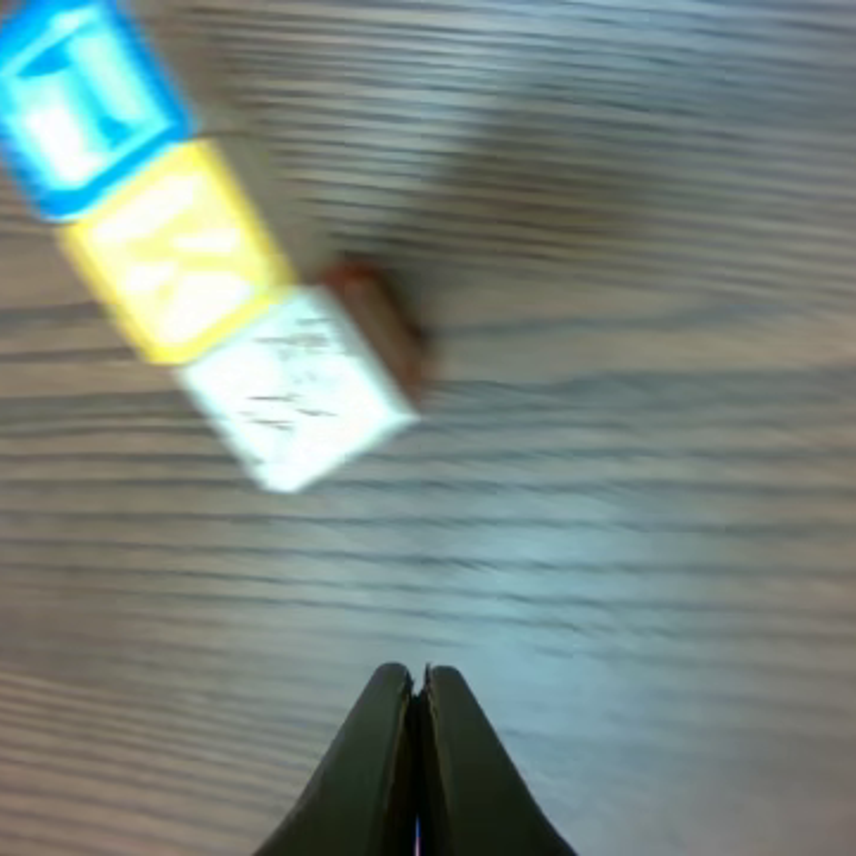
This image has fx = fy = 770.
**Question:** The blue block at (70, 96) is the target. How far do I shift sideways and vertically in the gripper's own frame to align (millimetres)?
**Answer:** The gripper should go 56mm left and 68mm up.

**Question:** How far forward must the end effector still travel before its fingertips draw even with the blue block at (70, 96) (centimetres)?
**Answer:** Looks like 6.4cm.

